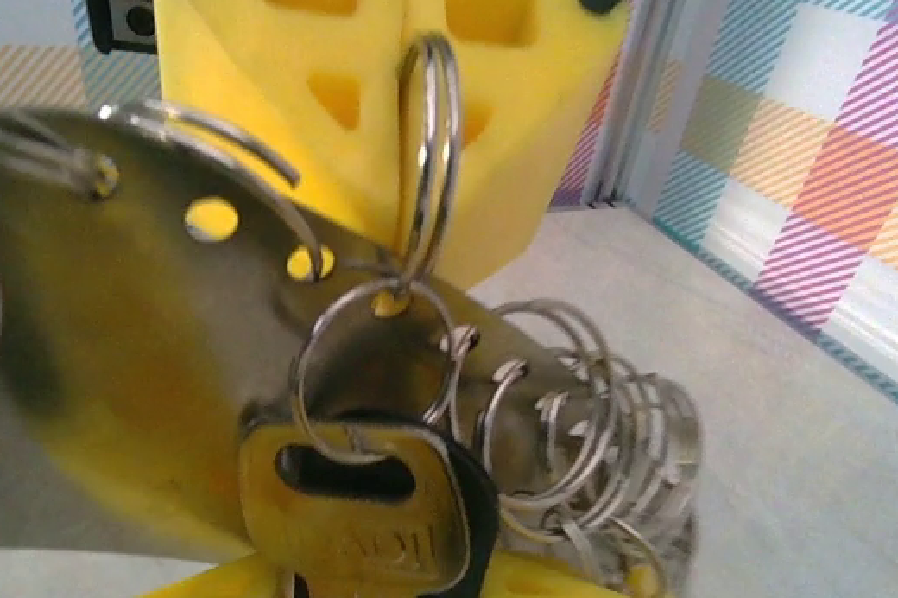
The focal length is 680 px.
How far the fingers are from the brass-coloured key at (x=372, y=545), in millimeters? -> 23 millimeters
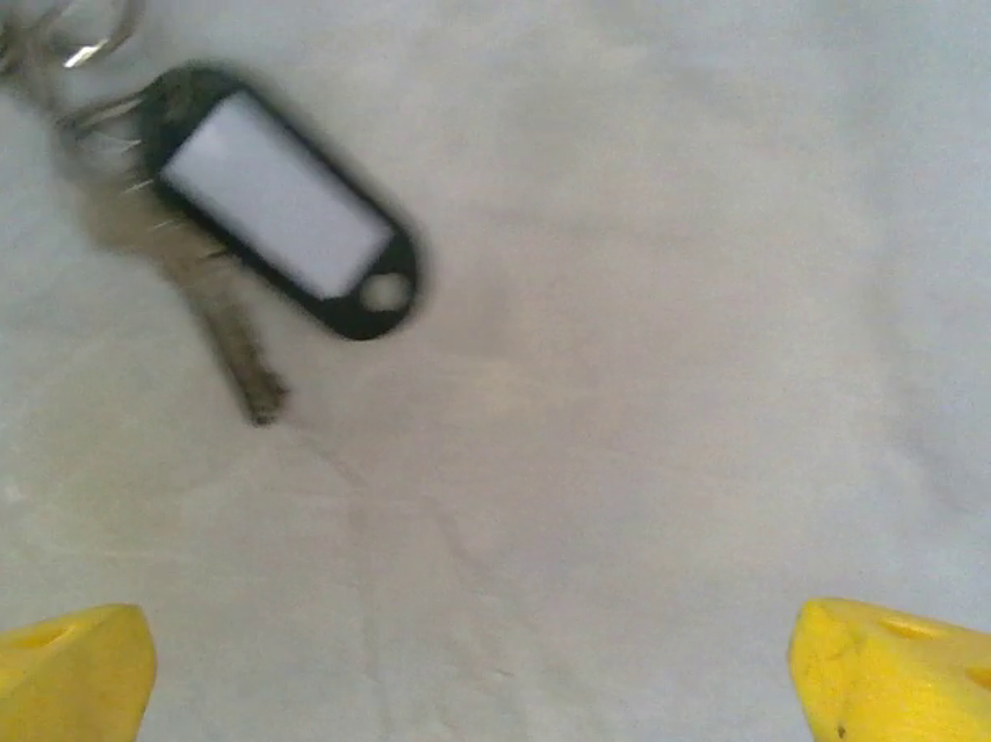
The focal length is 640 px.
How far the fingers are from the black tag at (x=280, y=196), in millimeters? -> 71 millimeters
